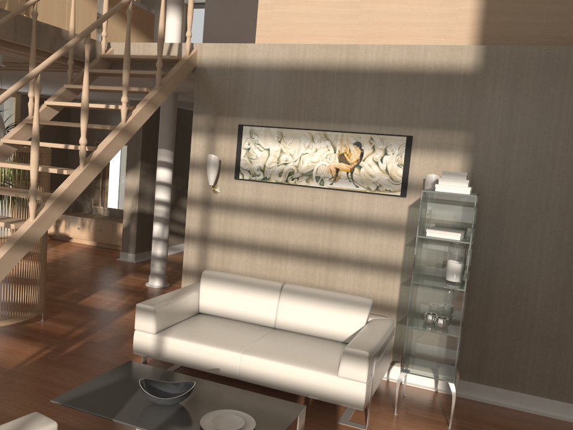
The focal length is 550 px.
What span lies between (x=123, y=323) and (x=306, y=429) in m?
2.49

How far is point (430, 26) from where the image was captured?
4.41m

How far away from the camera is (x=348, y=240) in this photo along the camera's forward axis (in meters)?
4.57

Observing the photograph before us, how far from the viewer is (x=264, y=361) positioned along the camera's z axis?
146 inches

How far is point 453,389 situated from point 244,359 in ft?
4.71

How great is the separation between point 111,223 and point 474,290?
6.31 m

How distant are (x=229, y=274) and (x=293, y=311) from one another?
65 centimetres

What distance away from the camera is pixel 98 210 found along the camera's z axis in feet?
31.6

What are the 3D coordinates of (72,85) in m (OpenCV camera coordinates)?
(-1.85, -1.12, 4.72)

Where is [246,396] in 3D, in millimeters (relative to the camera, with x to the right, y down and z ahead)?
(-241, 1088, 3287)

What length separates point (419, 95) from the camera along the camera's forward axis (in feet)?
14.1

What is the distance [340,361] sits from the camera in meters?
3.50

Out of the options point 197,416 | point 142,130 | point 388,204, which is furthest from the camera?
point 142,130

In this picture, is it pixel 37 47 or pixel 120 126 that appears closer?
pixel 120 126

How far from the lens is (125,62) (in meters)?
4.11

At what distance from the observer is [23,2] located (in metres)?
5.66

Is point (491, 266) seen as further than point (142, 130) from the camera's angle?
No

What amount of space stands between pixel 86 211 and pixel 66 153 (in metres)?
1.10

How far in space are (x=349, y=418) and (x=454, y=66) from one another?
2.70 metres

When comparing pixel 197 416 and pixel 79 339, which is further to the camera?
pixel 79 339

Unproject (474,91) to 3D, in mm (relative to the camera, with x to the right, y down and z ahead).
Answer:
(1420, -934, 4137)

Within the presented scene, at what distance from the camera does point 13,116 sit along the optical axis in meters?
8.65

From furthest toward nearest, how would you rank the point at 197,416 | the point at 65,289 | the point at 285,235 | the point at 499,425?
the point at 65,289 > the point at 285,235 > the point at 499,425 > the point at 197,416
